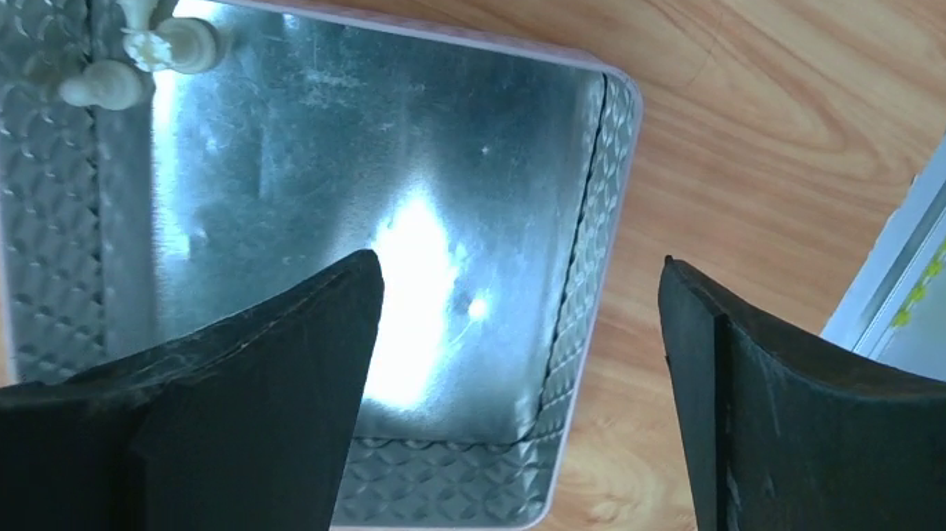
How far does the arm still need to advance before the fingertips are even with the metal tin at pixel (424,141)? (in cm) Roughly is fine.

7 cm

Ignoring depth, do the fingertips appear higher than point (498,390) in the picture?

yes

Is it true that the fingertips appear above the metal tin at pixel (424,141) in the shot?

no

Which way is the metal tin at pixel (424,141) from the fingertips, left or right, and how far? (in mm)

37 mm to the left

